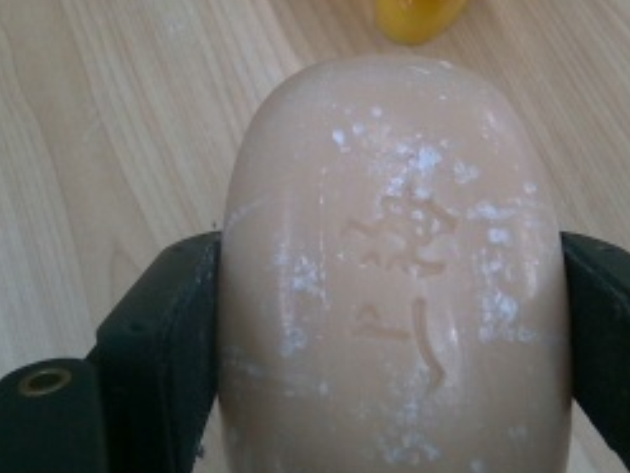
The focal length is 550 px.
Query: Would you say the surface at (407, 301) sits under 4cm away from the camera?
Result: No
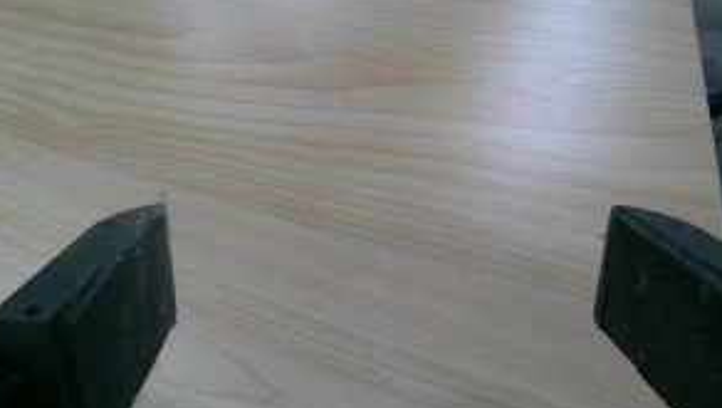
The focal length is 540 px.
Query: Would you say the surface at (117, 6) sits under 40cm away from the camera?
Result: Yes
